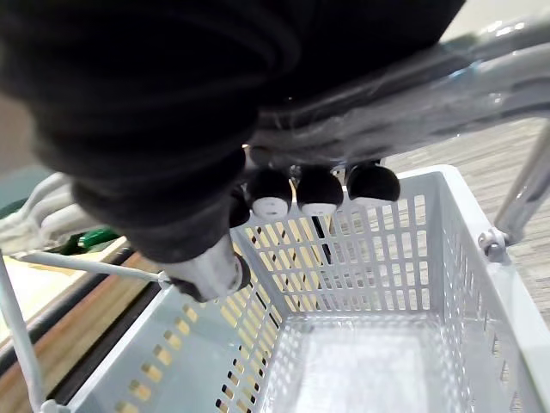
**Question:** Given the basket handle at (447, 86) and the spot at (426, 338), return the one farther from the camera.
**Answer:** the spot at (426, 338)

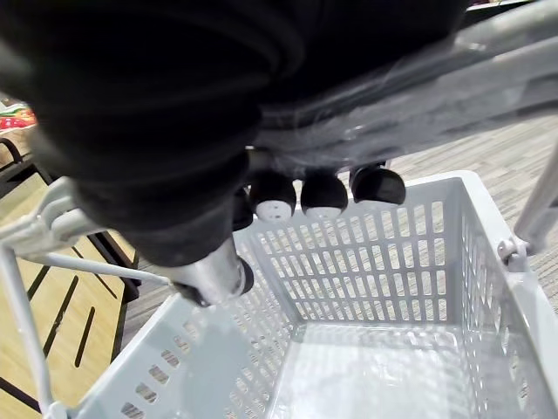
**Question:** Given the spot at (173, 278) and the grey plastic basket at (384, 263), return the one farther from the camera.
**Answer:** the grey plastic basket at (384, 263)

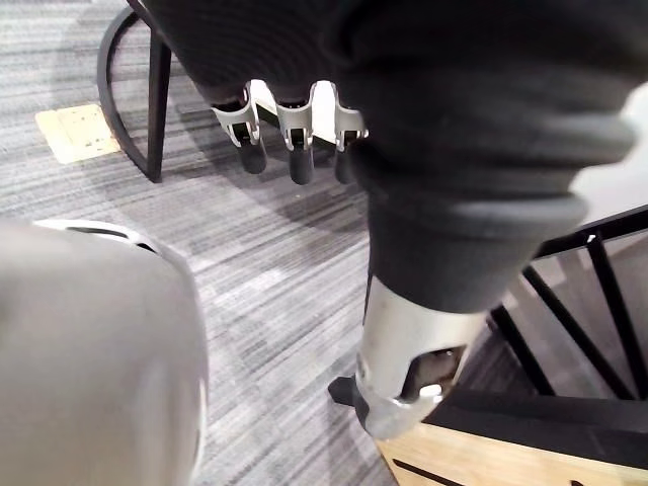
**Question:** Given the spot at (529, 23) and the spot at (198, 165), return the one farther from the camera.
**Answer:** the spot at (198, 165)

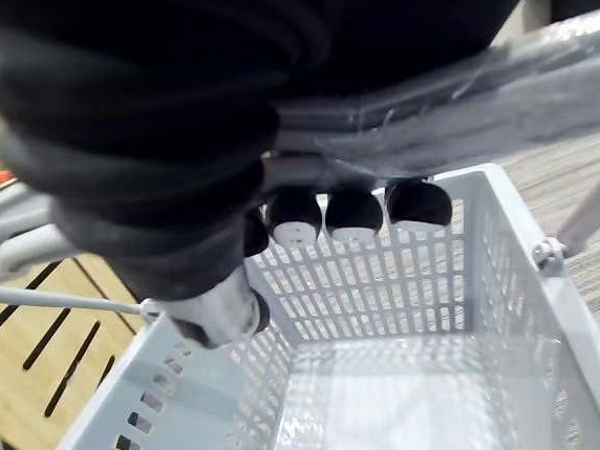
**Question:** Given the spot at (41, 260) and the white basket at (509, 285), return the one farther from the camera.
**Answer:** the white basket at (509, 285)

